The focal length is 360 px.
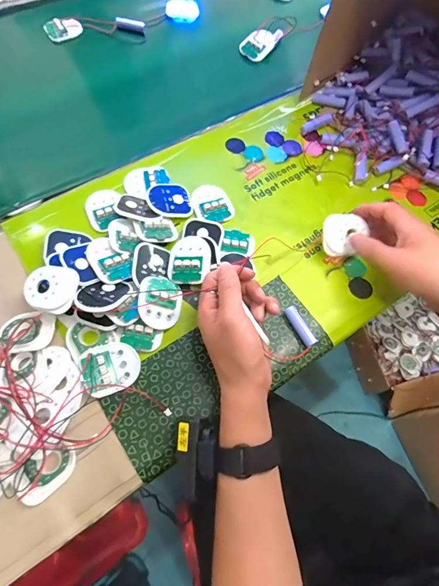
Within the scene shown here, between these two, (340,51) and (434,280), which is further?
(340,51)

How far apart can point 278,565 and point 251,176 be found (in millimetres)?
438

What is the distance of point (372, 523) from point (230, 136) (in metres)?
0.543

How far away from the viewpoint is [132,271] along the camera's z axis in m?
0.397

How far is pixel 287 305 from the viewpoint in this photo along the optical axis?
42.7cm

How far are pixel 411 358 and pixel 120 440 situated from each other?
1026 millimetres

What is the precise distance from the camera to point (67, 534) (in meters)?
0.325

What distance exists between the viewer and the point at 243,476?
309 mm

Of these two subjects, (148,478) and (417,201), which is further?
(417,201)

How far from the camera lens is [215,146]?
51.0 cm

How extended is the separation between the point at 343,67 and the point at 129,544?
115.2 cm

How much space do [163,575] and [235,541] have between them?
2.899ft

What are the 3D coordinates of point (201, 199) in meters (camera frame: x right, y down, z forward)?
(-0.023, -0.121, 0.466)

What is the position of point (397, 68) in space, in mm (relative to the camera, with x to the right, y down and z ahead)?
(273, -344, 551)

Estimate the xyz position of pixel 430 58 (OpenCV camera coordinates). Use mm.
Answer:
(310, -343, 528)

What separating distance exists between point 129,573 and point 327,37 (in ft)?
3.928

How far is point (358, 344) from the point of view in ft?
3.733

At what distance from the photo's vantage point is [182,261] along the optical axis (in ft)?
1.340

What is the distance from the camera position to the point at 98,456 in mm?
341

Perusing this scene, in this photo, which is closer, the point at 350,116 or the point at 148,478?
the point at 148,478

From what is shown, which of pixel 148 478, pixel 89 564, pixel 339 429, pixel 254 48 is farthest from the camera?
pixel 339 429

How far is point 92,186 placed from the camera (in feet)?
1.513

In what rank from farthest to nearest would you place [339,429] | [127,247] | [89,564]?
[339,429] > [89,564] > [127,247]
